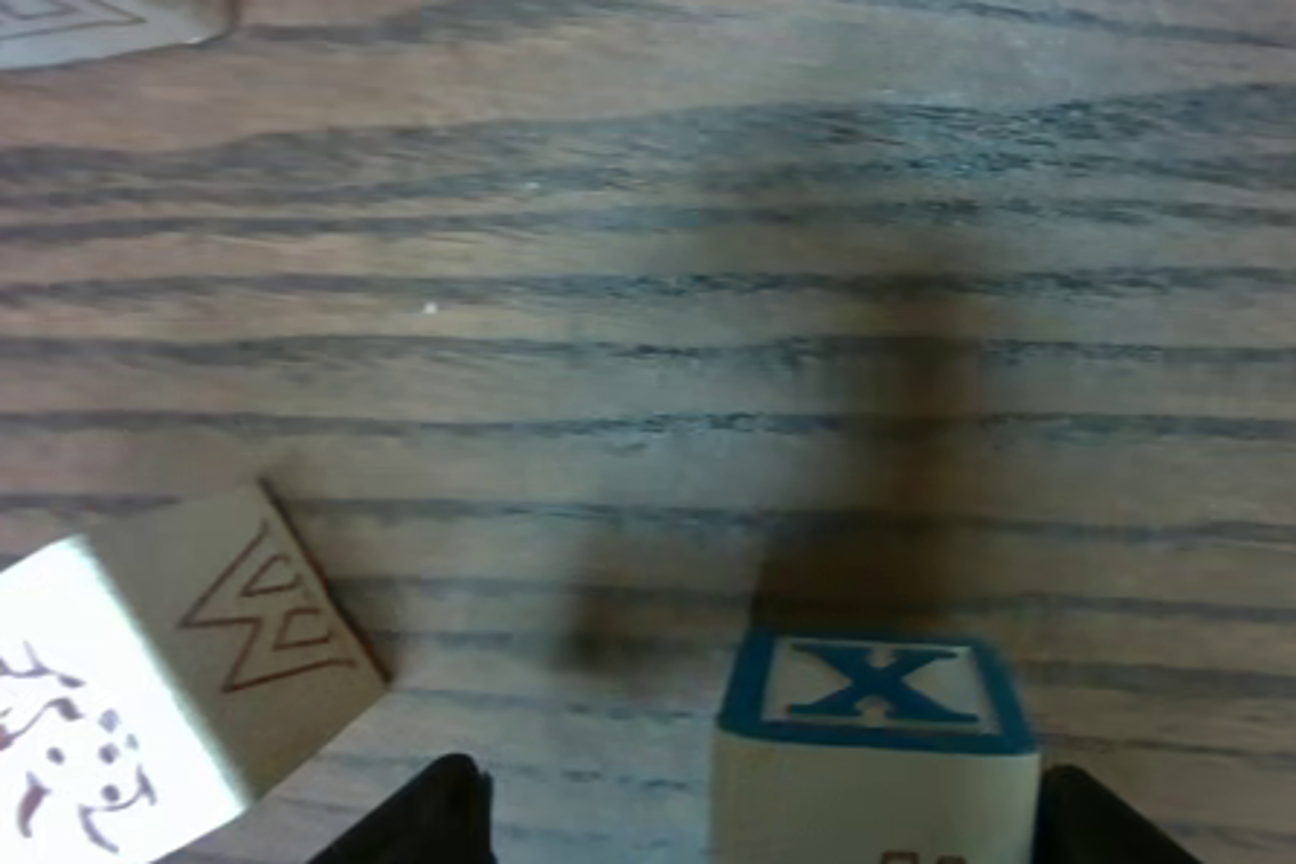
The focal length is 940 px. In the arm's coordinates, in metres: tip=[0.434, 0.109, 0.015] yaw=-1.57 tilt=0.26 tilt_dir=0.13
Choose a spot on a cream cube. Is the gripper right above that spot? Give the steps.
Cream cube: at (100, 703)
Where the gripper would land: (781, 811)
Gap right in the image ≈ -0.063 m
Gap up in the image ≈ 0.014 m
Image right, in the arm's axes = (cos(yaw), sin(yaw)) = (cos(-1.57), sin(-1.57)) = (0.001, -1.000)
Image up, in the arm's axes = (-sin(yaw), cos(yaw)) = (1.000, 0.001)
Move = gap right × image right + gap up × image up = -0.063 × (0.001, -1.000) + 0.014 × (1.000, 0.001) = (0.014, 0.063) m
Target = tip + move = (0.434, 0.109) + (0.014, 0.063) = (0.448, 0.172) m
Distance to move = √(0.014² + 0.063²) = 0.065 m
Lined up (within 0.02 m)? 0.065 ≥ 0.02, so no
